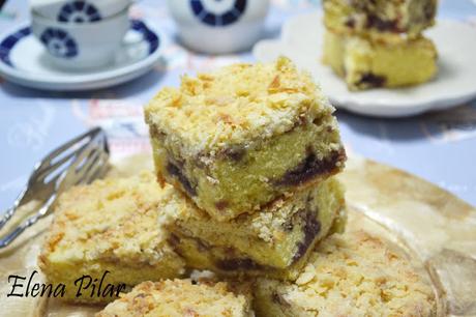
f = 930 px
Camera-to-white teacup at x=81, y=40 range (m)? Around 0.832 meters
